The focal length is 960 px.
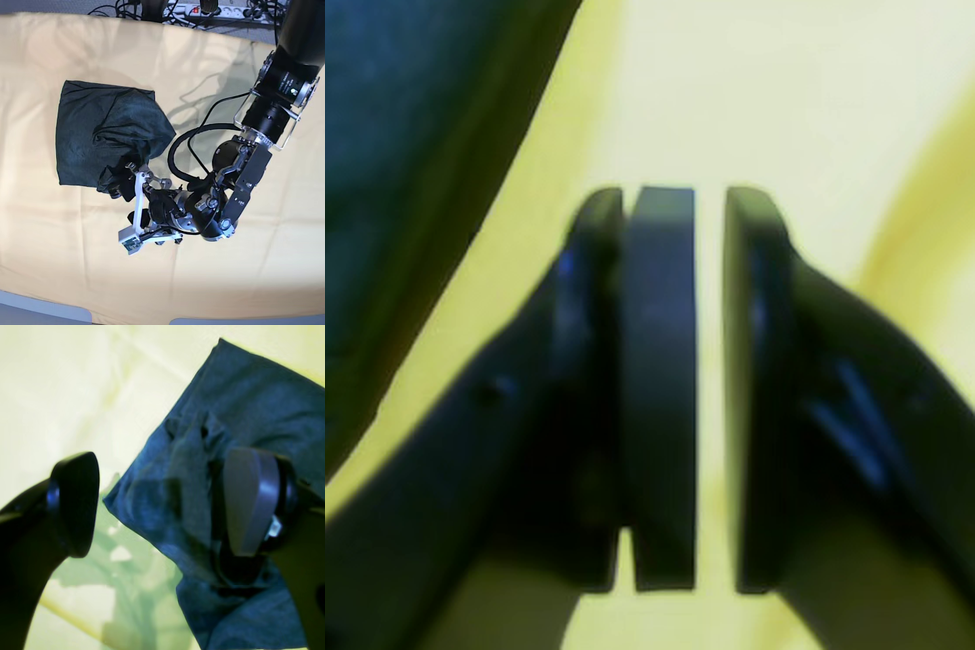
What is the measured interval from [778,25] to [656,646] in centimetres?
17.3

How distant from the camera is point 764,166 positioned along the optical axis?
0.865ft

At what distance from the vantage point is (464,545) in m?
0.07

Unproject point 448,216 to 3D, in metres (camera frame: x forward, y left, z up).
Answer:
(0.280, 0.058, 0.032)

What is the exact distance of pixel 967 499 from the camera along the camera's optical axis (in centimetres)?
7.1

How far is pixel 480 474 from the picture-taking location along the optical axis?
0.246 feet

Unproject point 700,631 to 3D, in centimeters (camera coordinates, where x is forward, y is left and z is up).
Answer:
(24.0, -1.3, -7.6)

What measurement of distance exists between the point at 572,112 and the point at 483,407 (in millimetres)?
218

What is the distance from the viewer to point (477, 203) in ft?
0.94

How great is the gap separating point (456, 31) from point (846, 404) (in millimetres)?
223

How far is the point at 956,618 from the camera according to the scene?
0.07 m

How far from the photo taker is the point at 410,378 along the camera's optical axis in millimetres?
284

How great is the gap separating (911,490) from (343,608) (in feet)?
0.13

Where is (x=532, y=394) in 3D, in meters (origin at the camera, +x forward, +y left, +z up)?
(0.083, 0.010, -0.006)

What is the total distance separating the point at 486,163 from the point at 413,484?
0.720 feet

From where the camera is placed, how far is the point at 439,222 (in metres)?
0.28

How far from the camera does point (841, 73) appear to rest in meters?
0.26
